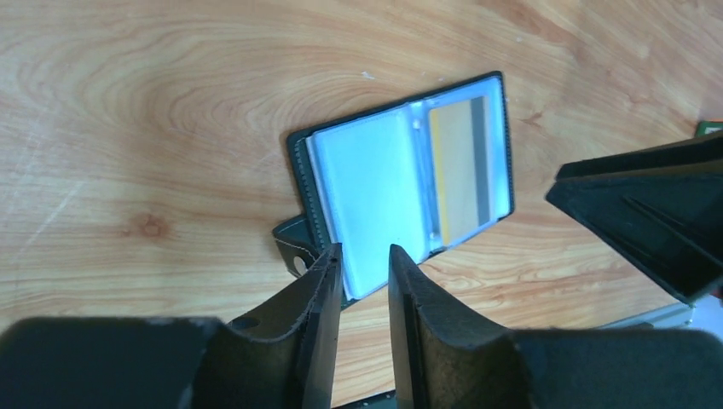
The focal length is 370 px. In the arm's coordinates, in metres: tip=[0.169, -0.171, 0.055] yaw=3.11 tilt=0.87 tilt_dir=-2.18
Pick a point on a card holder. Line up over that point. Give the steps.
Card holder: at (402, 166)
Going straight down, the gripper lands at: (318, 228)
Gap right in the image ≈ 0.052 m
Gap up in the image ≈ 0.030 m
Image right, in the arm's axes = (cos(yaw), sin(yaw)) = (cos(3.11), sin(3.11)) = (-1.000, 0.032)
Image up, in the arm's axes = (-sin(yaw), cos(yaw)) = (-0.032, -1.000)
Move = gap right × image right + gap up × image up = 0.052 × (-1.000, 0.032) + 0.030 × (-0.032, -1.000) = (-0.053, -0.028) m
New position = tip + move = (0.169, -0.171) + (-0.053, -0.028) = (0.116, -0.199) m
Distance to move = √((-0.053)² + (-0.028)²) = 0.060 m
Already lined up (within 0.02 m)? 0.060 ≥ 0.02, so no
